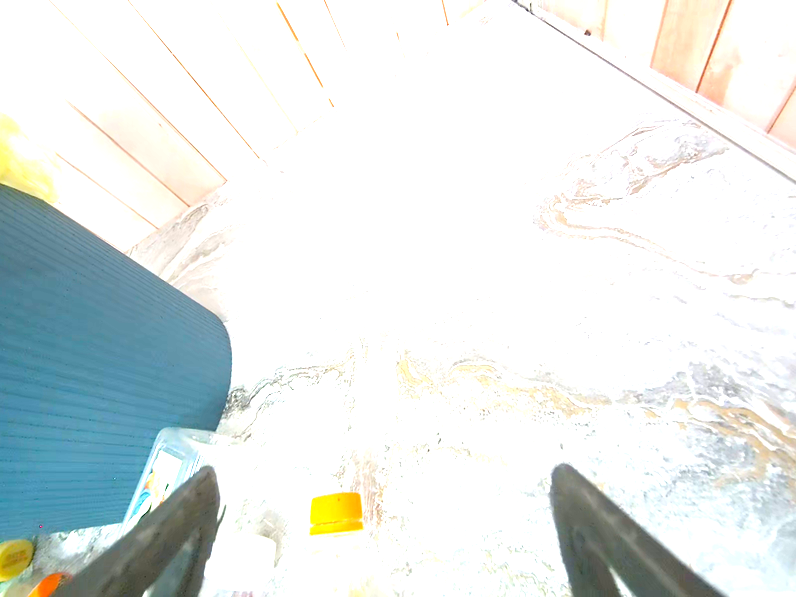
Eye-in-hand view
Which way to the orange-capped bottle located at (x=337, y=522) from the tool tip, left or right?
Left

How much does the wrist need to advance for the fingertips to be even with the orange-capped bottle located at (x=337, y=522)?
5.2 centimeters

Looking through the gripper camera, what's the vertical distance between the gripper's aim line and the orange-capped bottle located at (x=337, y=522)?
Down: 10.4 centimeters

